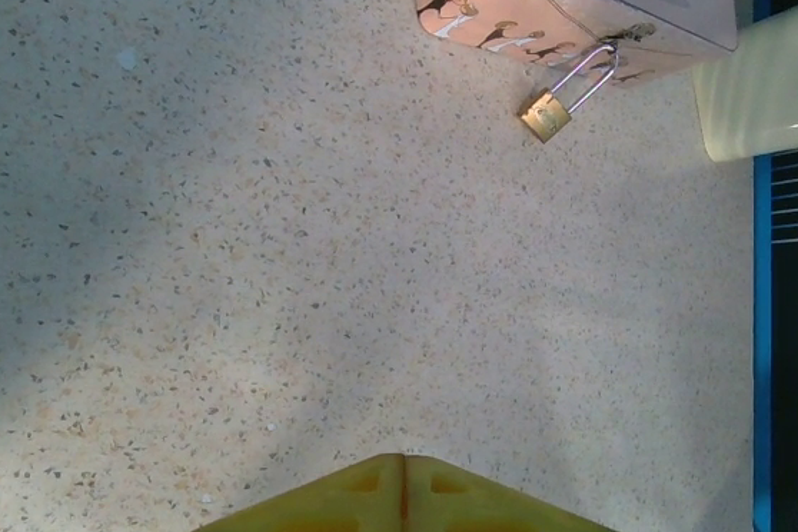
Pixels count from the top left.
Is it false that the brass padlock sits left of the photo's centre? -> yes
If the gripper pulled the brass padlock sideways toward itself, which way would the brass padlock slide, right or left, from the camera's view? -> left
